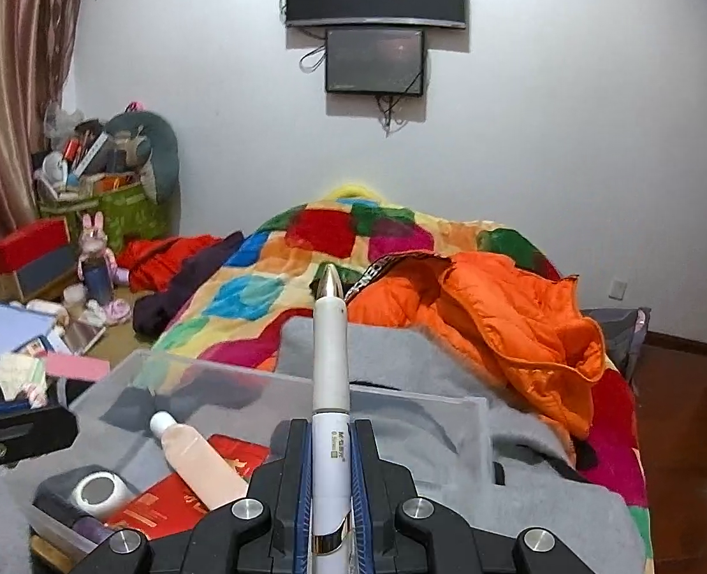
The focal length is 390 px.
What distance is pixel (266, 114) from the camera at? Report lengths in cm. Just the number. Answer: 162.5
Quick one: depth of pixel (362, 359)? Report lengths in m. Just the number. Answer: 0.406
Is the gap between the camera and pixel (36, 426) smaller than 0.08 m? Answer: No.
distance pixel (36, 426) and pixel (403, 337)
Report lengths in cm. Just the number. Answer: 39.3
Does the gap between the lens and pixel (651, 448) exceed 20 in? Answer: Yes.
